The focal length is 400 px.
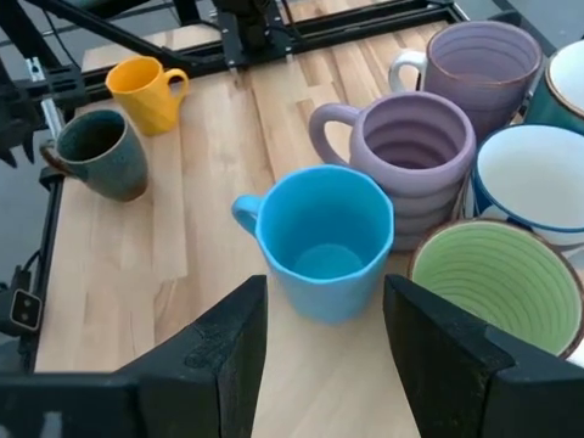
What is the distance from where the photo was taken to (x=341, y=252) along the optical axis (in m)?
0.332

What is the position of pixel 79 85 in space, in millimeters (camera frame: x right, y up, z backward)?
(-222, 140, -412)

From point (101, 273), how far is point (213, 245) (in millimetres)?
156

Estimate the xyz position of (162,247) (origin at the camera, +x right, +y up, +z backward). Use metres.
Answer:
(-0.179, -0.040, -0.545)

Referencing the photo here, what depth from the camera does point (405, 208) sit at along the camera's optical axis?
27.8 centimetres

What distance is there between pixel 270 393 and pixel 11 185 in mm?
1972

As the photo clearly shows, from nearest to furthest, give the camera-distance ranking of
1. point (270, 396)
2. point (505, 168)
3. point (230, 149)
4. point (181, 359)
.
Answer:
1. point (181, 359)
2. point (505, 168)
3. point (270, 396)
4. point (230, 149)

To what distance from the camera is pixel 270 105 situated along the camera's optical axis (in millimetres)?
679

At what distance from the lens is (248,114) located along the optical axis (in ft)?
2.205

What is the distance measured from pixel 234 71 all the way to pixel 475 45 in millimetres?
487

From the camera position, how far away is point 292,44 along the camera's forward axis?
2.415ft

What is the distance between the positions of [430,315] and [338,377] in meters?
0.235

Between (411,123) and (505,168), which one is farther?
(411,123)

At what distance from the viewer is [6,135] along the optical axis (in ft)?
1.174

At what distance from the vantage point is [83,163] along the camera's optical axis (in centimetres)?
49.9

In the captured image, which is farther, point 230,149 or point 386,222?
point 230,149

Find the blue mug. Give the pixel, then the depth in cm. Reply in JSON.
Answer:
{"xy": [326, 248], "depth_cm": 33.3}

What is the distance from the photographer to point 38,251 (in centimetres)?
56.2
